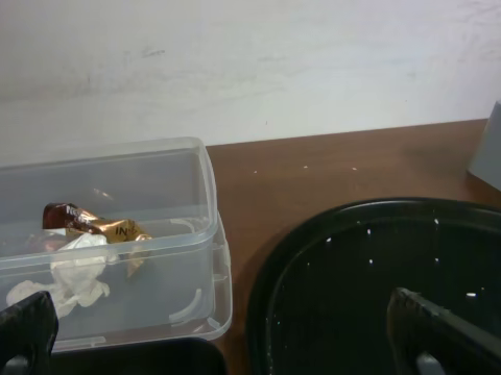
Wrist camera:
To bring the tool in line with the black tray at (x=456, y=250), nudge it right.
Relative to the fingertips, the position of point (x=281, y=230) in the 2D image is higher.
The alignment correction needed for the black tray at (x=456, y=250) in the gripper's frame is 24.0cm to the right and 13.8cm down.
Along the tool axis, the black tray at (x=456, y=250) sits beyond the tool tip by 21.2cm.
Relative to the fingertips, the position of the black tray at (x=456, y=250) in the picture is higher.
